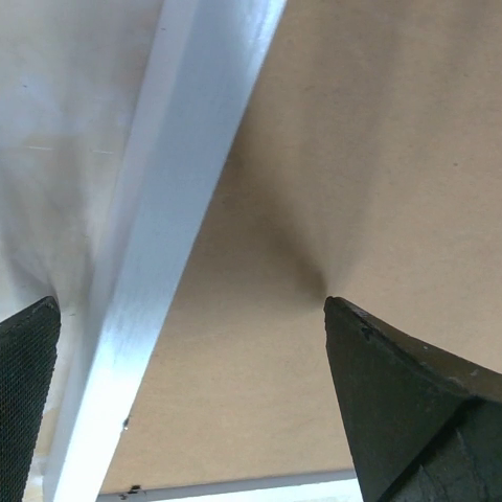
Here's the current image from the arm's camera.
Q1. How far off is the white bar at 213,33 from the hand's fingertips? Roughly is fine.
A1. 8 centimetres

